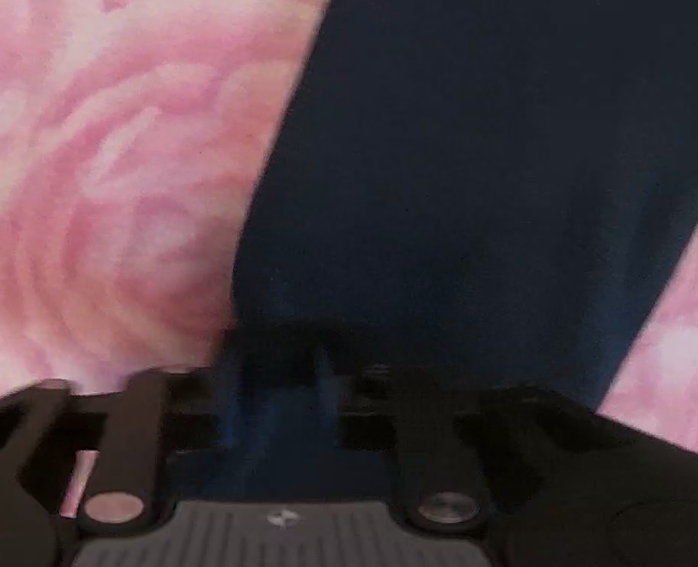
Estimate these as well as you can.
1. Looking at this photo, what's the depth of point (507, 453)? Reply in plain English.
Maybe 3.2 in.
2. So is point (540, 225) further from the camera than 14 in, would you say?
No
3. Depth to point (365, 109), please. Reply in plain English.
I'd estimate 5.5 in.
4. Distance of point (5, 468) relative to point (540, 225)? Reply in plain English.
Approximately 5.5 in.
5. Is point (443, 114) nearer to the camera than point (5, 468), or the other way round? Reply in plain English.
It looks like point (5, 468) is nearer.
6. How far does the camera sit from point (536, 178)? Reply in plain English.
It's roughly 5.9 in from the lens.
